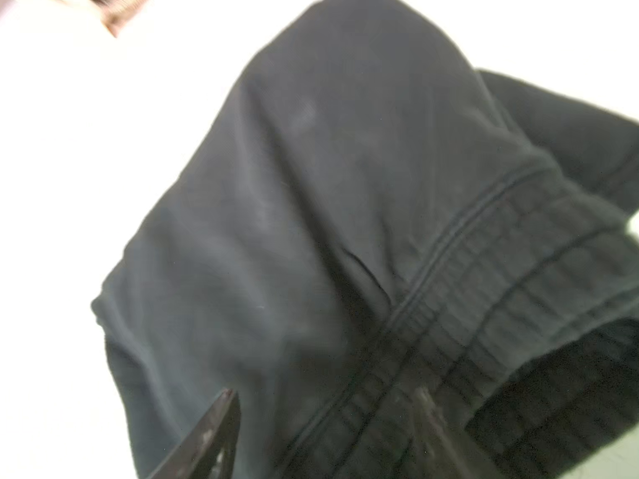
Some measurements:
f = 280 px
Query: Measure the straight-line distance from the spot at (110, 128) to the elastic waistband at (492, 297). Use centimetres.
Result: 33.8 cm
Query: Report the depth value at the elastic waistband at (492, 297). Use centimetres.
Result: 9.4 cm or so.
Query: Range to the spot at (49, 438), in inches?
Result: The spot at (49, 438) sits about 7.7 in away.
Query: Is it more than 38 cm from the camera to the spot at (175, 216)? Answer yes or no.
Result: No.
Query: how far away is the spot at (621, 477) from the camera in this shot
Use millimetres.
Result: About 120 mm.
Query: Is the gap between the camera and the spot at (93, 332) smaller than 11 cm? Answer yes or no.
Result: No.
